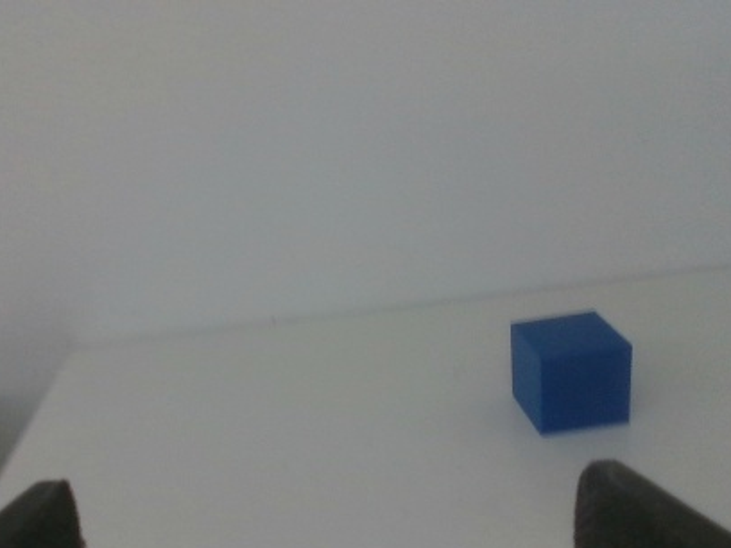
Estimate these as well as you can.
To grasp the blue cube, the gripper must open about 6.4 cm.
